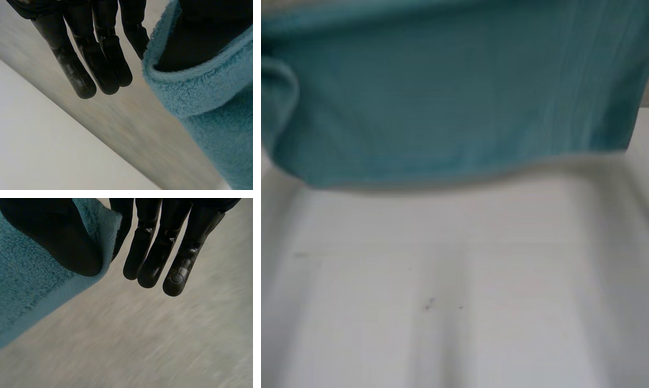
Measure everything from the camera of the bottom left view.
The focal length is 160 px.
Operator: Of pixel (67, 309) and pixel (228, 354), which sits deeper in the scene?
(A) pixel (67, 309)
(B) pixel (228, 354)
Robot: (B) pixel (228, 354)
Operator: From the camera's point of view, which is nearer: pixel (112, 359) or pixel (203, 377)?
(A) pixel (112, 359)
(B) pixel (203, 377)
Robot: (A) pixel (112, 359)
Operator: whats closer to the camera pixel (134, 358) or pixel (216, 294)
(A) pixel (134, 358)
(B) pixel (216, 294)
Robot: (A) pixel (134, 358)
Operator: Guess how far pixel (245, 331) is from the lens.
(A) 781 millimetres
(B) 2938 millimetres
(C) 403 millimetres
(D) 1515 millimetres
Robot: (A) 781 millimetres
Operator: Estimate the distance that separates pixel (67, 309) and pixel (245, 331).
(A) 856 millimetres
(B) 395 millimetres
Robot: (A) 856 millimetres
